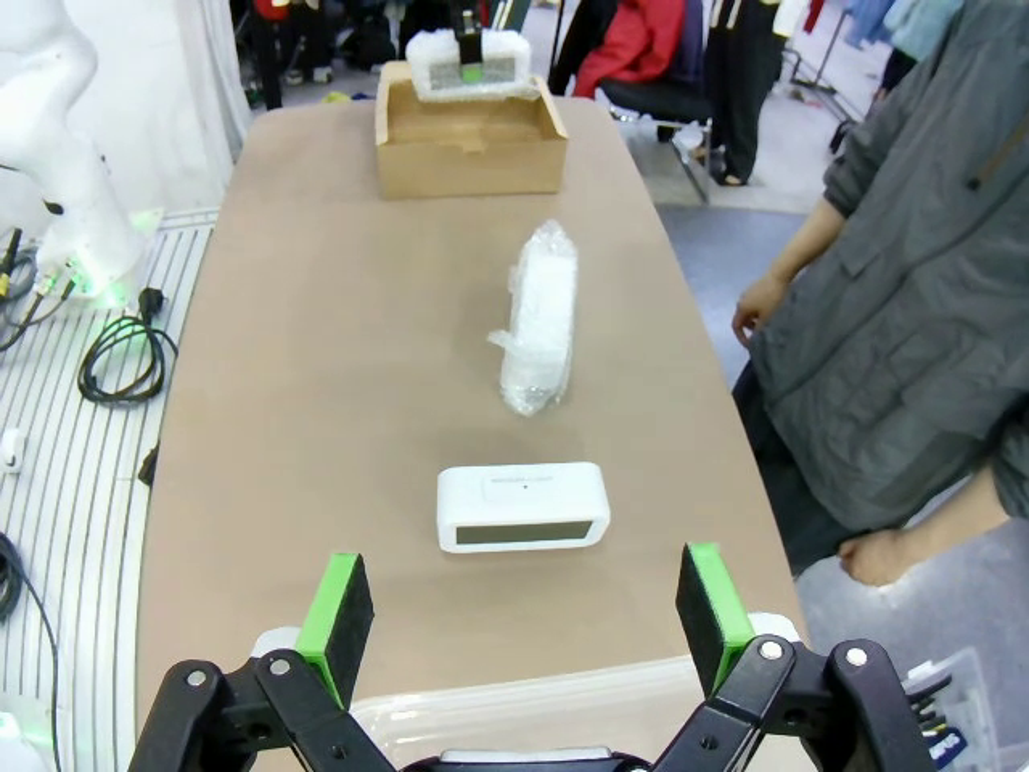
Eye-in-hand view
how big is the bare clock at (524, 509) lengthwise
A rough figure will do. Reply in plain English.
Around 5 in long.
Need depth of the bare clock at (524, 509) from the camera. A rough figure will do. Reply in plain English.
It's about 17 in away.
